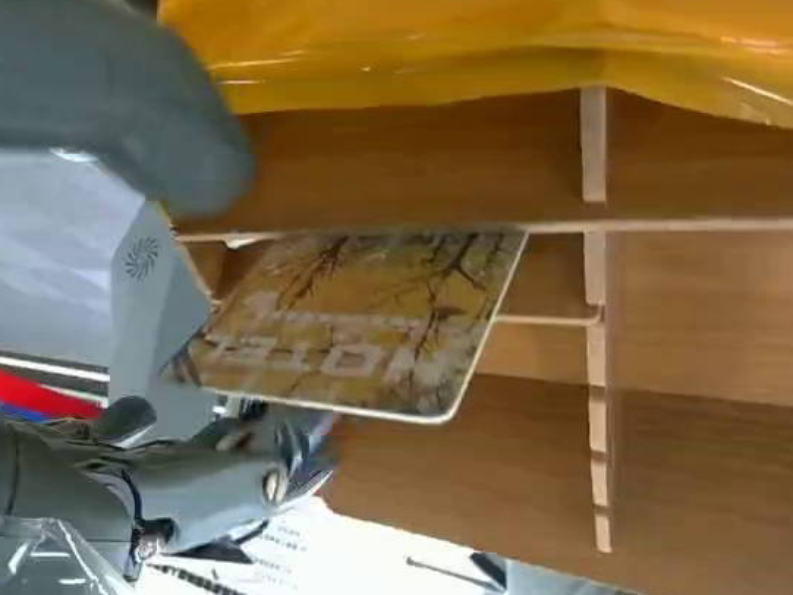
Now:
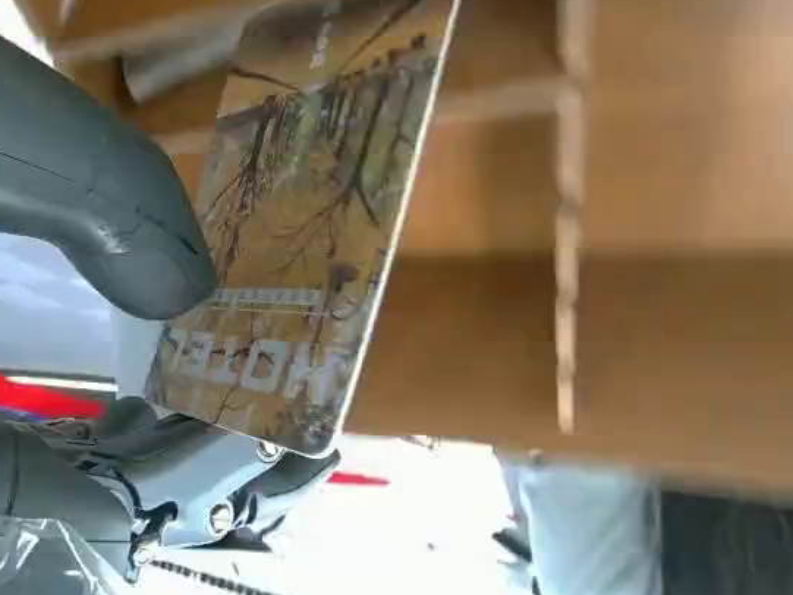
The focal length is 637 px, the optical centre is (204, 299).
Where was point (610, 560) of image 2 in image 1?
out of view
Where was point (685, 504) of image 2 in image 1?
hidden
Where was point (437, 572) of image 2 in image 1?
[414, 589]
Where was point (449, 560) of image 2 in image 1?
[427, 578]
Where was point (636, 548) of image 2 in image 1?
out of view
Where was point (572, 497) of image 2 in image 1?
hidden
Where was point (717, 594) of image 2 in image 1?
out of view
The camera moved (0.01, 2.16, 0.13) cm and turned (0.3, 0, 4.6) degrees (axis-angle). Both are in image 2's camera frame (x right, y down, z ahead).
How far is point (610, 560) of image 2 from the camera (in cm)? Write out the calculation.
Same point in image 1: out of view, so can't triangulate
Depth by eye ≈ 59.5 cm
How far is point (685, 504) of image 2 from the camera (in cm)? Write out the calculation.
Same point in image 1: hidden, so can't triangulate
Depth by eye ≈ 58.9 cm
